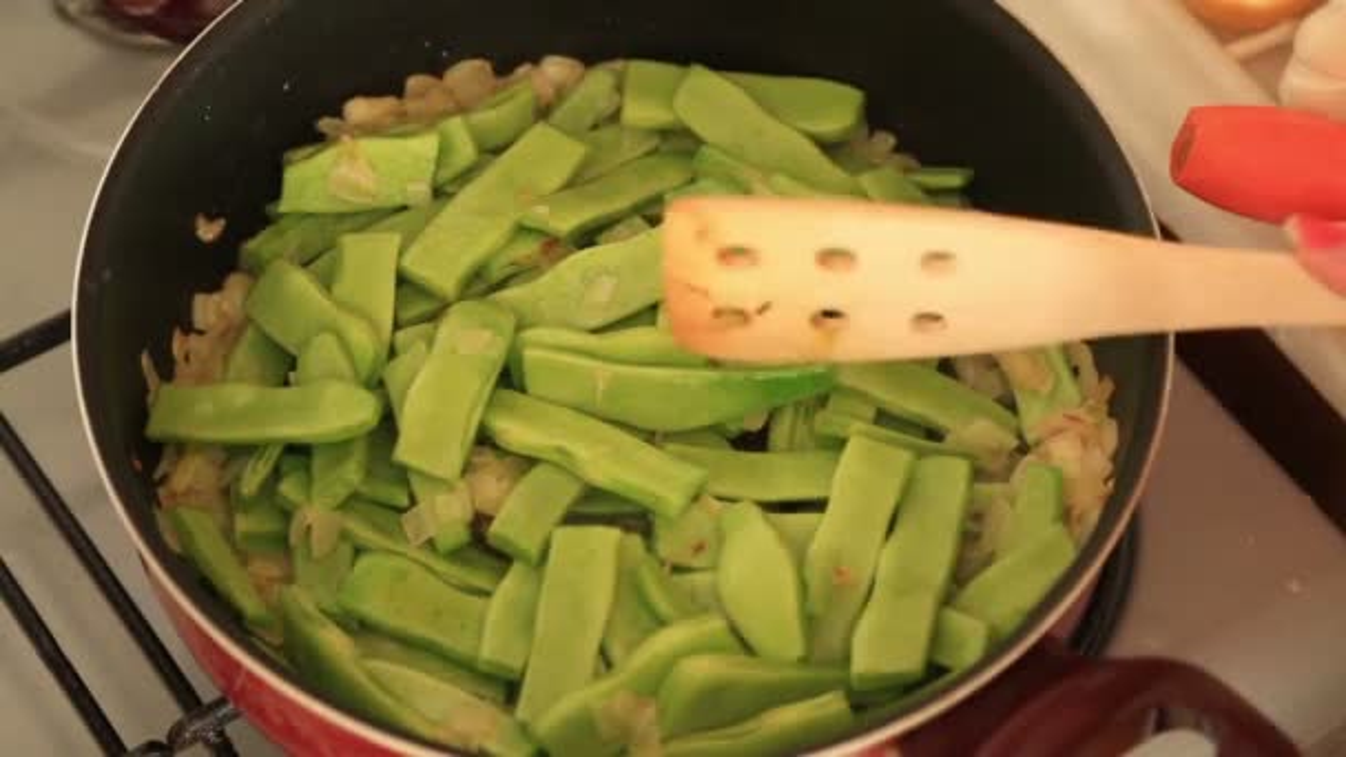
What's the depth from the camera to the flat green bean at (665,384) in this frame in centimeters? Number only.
56.8
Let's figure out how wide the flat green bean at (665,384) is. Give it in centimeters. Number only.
1.4
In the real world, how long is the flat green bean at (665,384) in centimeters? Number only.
6.7
